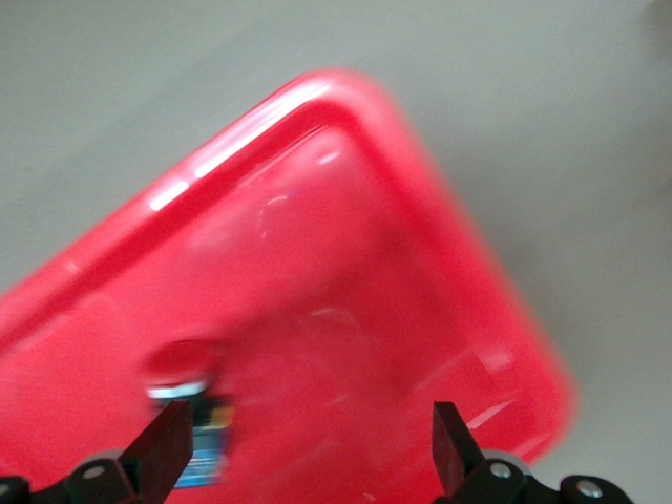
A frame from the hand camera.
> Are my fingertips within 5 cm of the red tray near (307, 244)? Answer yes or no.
no
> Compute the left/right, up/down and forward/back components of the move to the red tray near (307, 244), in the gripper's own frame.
left: 0.9 cm, then up: 6.3 cm, then forward: 8.2 cm
